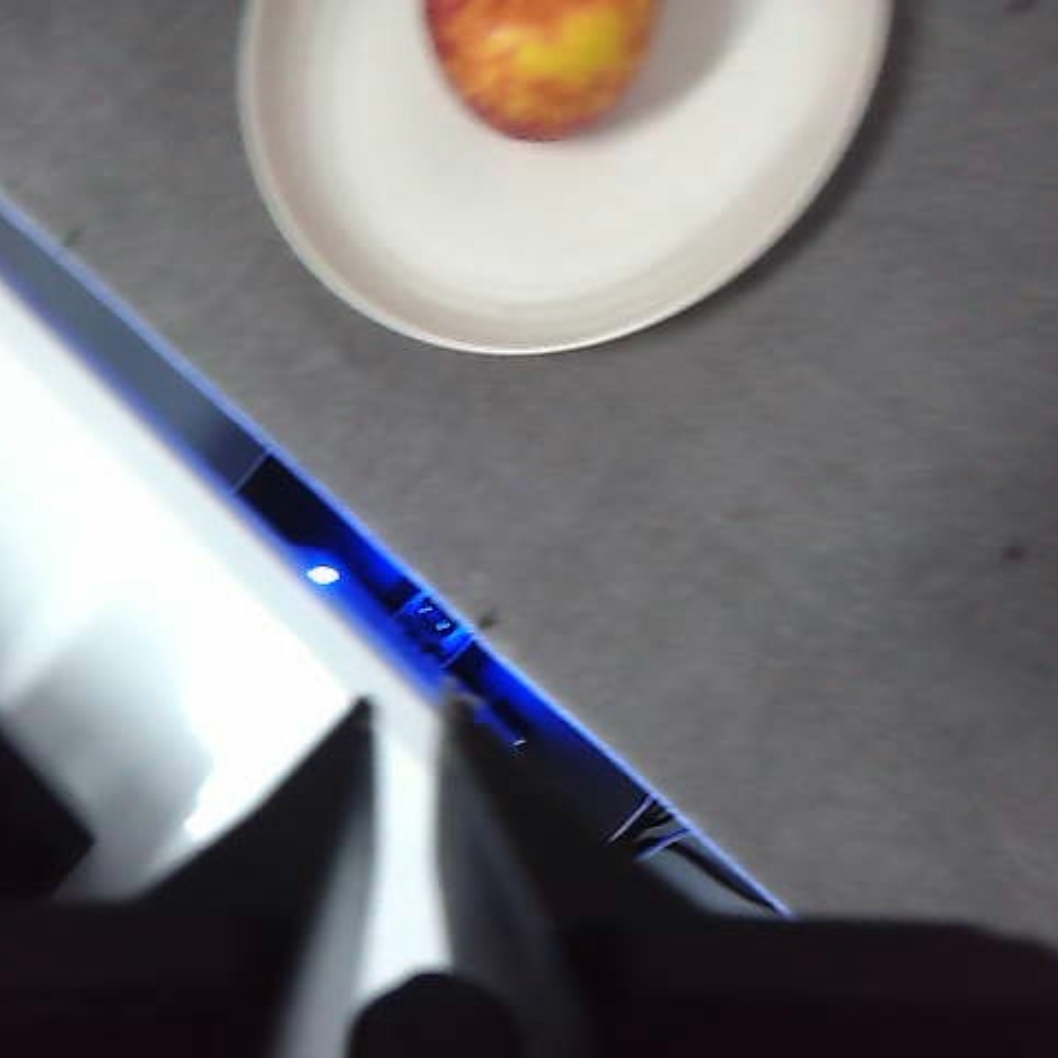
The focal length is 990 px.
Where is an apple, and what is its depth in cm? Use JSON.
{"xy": [547, 49], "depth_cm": 27.9}
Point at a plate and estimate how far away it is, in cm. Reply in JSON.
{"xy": [580, 245], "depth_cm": 33.2}
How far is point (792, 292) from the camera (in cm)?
31.7
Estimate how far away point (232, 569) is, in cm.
37.1
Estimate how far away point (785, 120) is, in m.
0.309
